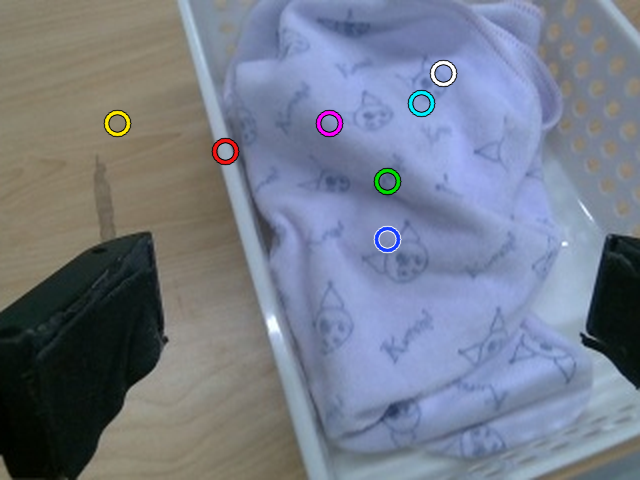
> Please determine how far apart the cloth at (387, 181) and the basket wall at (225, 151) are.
2.8 inches.
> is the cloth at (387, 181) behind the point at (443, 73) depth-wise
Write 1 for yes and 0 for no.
0
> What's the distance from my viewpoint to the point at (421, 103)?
8.7 inches.
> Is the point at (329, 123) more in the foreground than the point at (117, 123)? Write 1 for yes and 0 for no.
1
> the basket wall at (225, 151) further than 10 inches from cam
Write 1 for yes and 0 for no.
0
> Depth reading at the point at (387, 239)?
7.6 inches.
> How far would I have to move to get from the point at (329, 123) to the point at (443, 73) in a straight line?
3.1 inches.
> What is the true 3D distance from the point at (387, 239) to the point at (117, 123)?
7.8 inches.
